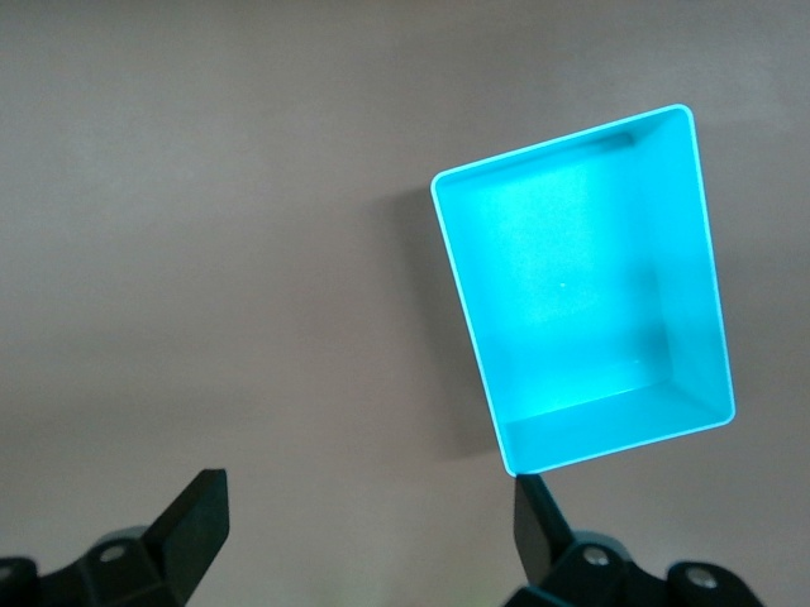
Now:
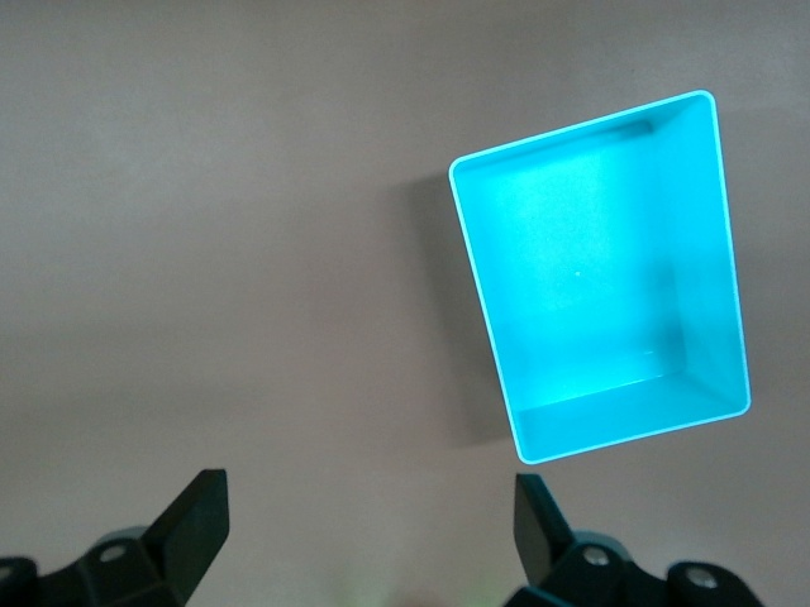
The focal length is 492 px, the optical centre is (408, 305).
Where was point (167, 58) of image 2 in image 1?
[149, 74]
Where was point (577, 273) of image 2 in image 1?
[562, 284]
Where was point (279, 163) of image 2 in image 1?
[262, 178]
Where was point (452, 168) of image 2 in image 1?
[434, 182]
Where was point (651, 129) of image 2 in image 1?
[632, 141]
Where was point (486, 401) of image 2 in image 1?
[474, 413]
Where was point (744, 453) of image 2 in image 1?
[732, 461]
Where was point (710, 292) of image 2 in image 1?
[693, 302]
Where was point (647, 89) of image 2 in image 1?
[627, 101]
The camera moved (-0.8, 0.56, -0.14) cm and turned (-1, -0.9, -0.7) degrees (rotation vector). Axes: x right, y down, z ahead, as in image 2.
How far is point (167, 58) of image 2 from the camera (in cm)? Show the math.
Same point in image 1: (149, 74)
Lens distortion: small
Without the rotation = (149, 74) rotated by (1, 0.9, 0.7) degrees = (160, 62)
Disparity in x = 160 - 167 = -7 px, too small to triangulate
Depth ~ 51.8 cm
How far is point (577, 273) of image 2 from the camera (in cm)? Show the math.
Same point in image 1: (562, 284)
Lens distortion: small
Without the rotation = (562, 284) rotated by (1, 0.9, 0.7) degrees = (571, 277)
Disparity in x = 571 - 577 = -6 px, too small to triangulate
Depth ~ 56.2 cm
